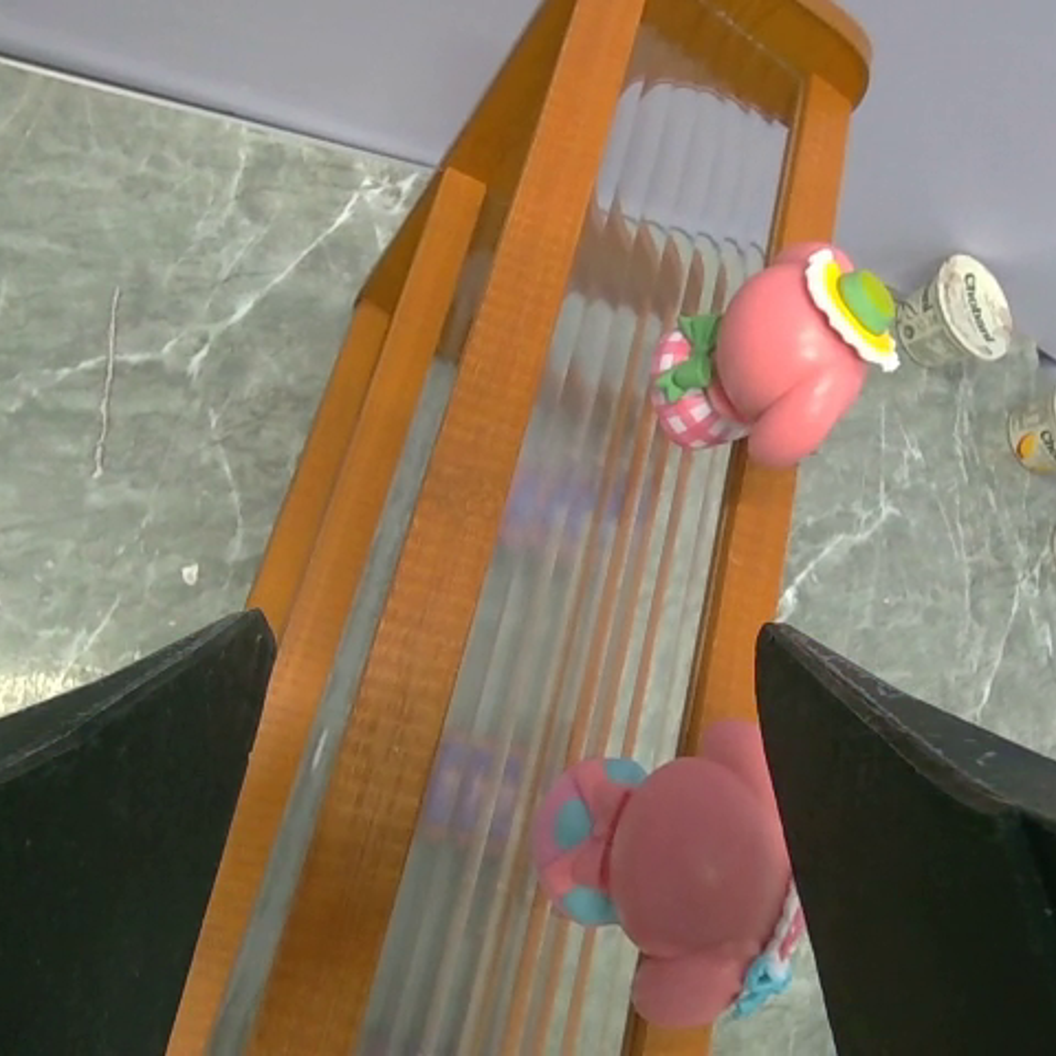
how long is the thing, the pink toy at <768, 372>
0.062 metres
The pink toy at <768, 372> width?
0.037 metres
